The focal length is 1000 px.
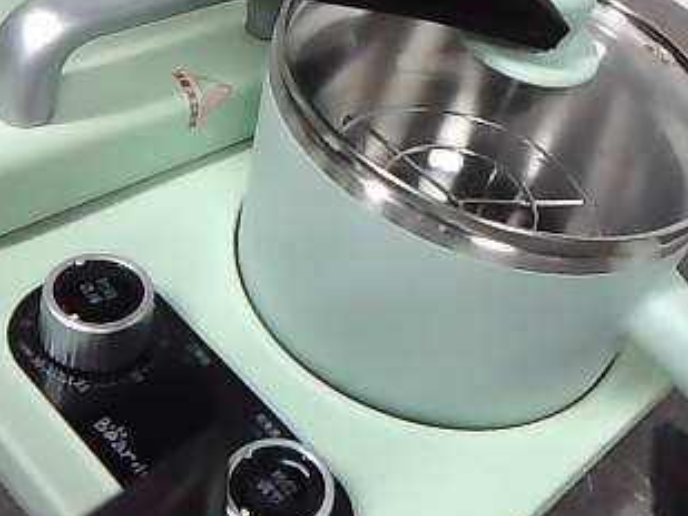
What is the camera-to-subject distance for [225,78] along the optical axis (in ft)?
1.28

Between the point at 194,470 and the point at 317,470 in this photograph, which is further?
the point at 317,470

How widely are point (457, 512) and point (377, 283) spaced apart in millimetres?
79

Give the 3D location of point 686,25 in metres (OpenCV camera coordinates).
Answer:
(0.246, -0.168, 0.700)

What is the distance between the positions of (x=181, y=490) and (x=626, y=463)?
0.34 m

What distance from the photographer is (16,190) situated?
1.123ft

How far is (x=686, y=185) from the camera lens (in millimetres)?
333

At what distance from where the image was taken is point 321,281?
0.32 metres

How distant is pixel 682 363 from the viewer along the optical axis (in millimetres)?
306

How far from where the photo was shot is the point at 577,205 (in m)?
0.38

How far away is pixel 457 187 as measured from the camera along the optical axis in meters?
0.38

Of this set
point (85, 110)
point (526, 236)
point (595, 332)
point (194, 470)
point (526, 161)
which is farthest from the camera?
point (526, 161)

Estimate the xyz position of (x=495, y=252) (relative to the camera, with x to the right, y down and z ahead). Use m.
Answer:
(0.042, -0.002, 0.278)

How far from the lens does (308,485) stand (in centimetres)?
28.9

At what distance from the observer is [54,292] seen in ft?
1.04

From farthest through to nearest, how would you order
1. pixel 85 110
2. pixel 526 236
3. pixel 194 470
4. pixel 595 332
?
pixel 85 110
pixel 595 332
pixel 526 236
pixel 194 470

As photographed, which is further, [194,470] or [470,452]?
[470,452]

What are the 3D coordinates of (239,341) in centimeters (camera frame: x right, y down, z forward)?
(-3.5, 2.8, 34.5)

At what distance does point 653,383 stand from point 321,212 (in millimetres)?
156

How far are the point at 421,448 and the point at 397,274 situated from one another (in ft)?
0.23

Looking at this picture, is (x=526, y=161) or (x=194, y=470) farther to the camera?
(x=526, y=161)

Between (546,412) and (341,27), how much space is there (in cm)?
15.4

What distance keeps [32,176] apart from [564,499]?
23.2 centimetres
